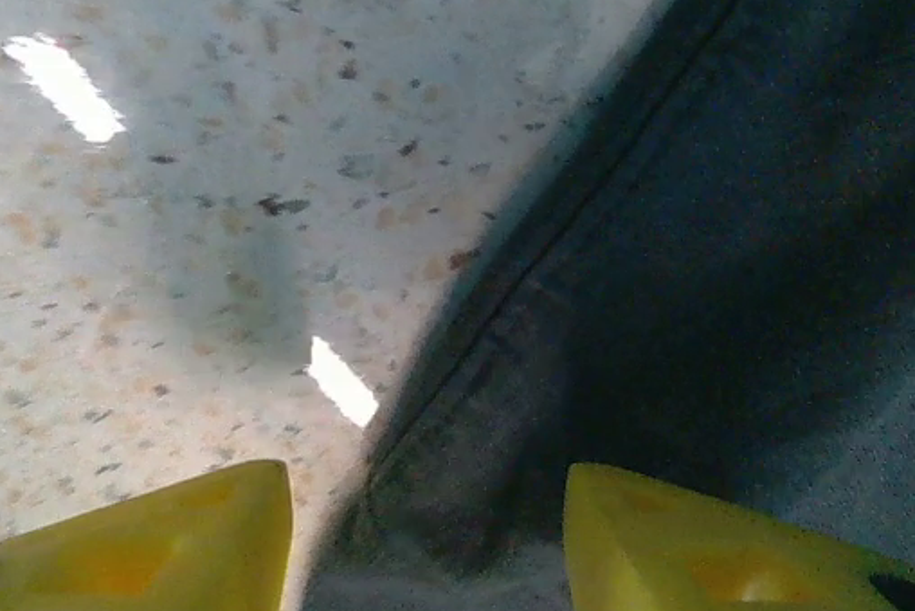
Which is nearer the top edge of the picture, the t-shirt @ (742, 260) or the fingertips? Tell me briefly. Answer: The t-shirt @ (742, 260) is nearer the top of the picture than the fingertips.
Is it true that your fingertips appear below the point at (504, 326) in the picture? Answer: Yes.
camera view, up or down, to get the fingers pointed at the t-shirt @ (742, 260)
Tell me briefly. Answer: Direction: up.
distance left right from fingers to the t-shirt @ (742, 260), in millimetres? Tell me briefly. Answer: Something like 44mm to the right.
